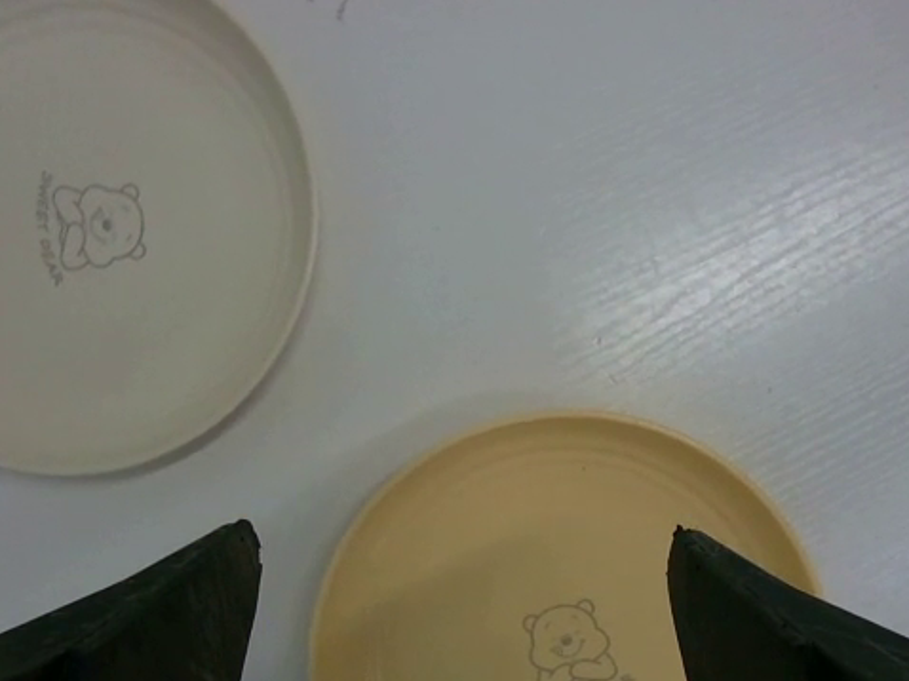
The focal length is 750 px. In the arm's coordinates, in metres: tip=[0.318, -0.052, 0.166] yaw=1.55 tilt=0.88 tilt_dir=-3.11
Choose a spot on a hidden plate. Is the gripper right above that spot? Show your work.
Hidden plate: at (78, 246)
Going straight down, the gripper lands at: (504, 504)
Error right in the image ≈ -0.170 m
Error up in the image ≈ 0.104 m
Image right, in the arm's axes = (cos(yaw), sin(yaw)) = (cos(1.55), sin(1.55)) = (0.021, 1.000)
Image up, in the arm's axes = (-sin(yaw), cos(yaw)) = (-1.000, 0.021)
Move = error right * image right + error up * image up = -0.170 * (0.021, 1.000) + 0.104 * (-1.000, 0.021) = (-0.108, -0.168) m
Goal = tip + move = (0.318, -0.052) + (-0.108, -0.168) = (0.210, -0.220) m
Distance to move = sqrt((-0.108)^2 + (-0.168)^2) = 0.200 m
Lined up (within 0.02 m)? 0.200 >= 0.02, so no
